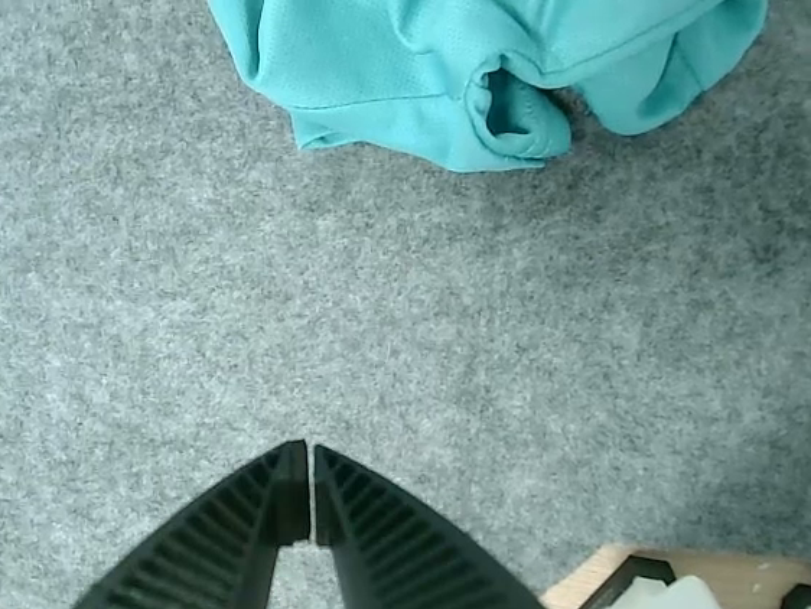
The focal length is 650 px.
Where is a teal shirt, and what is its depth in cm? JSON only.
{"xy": [494, 64], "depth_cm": 17.7}
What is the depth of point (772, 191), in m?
0.204
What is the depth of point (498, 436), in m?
0.236
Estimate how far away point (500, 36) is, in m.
0.177
